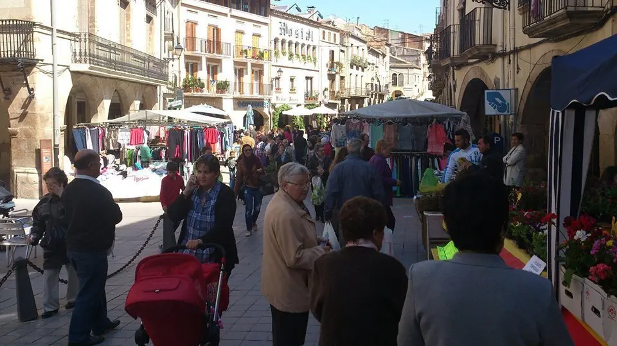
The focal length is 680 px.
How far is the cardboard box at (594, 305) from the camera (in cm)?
398.0
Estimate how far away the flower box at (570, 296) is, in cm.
434.6
